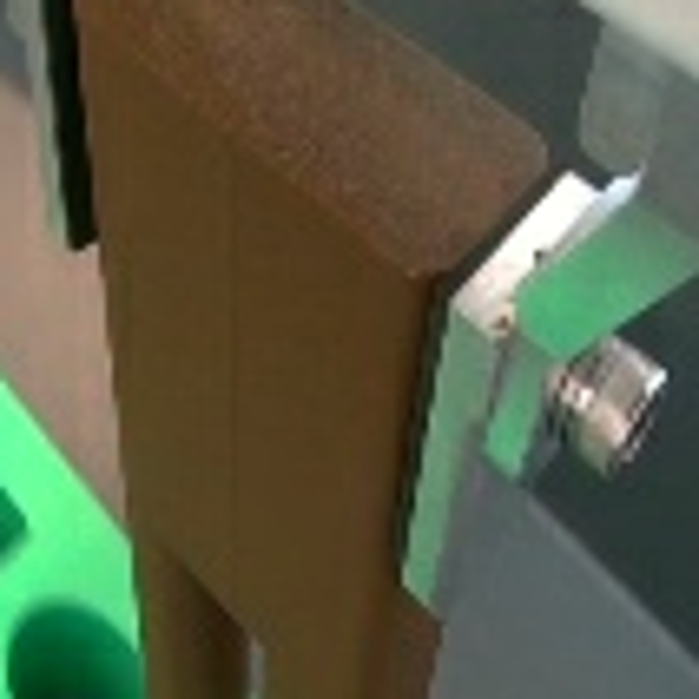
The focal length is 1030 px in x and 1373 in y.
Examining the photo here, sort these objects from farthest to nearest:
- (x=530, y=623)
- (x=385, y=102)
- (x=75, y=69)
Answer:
(x=530, y=623)
(x=75, y=69)
(x=385, y=102)

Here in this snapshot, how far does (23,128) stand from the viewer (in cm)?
48.7

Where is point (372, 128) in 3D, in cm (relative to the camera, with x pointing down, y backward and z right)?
(-1.8, -11.7, 0.2)

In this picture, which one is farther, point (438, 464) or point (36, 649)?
point (36, 649)

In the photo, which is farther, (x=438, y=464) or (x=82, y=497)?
(x=82, y=497)

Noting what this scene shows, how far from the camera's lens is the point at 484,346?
0.347 ft

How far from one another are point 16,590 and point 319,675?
0.18 m

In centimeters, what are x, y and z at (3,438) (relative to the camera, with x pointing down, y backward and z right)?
(2.2, -33.5, -11.6)

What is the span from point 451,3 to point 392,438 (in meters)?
0.30

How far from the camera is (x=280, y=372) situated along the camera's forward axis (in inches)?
5.14

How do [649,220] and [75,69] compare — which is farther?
[75,69]

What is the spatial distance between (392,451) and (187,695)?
0.10 meters

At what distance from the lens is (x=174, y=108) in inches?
4.82

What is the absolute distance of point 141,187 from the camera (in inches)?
5.28

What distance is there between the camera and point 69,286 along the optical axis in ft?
1.45

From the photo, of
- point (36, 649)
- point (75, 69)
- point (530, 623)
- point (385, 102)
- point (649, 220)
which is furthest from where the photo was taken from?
point (530, 623)

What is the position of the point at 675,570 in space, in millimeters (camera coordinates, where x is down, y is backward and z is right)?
(62, -392, 119)

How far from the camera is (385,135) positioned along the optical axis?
11.6cm

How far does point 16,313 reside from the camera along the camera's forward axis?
0.43 metres

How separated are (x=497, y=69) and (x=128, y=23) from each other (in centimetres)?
29.0

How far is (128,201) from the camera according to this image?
0.450ft

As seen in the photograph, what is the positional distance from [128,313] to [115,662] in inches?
7.59
